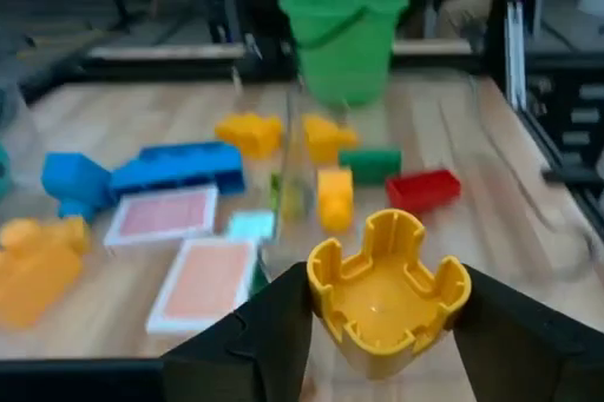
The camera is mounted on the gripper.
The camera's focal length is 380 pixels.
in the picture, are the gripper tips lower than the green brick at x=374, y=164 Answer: Yes.
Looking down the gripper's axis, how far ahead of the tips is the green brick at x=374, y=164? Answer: 28.6 cm.
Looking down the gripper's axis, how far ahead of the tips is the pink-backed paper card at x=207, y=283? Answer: 15.6 cm.
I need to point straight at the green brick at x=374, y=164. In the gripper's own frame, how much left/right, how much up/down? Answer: 1.4 cm right; 2.8 cm down.
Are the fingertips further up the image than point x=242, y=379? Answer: Yes.
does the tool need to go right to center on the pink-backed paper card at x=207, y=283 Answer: No.
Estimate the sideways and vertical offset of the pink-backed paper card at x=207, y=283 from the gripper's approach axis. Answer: 11.8 cm left; 9.1 cm down.
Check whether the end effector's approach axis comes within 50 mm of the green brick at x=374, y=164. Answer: Yes.
